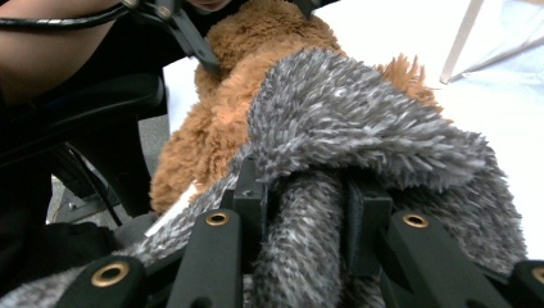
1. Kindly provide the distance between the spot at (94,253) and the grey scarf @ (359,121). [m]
0.30
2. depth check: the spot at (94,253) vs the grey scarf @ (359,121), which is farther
spot at (94,253)
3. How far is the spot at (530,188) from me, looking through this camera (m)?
0.20
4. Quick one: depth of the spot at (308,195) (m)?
0.08
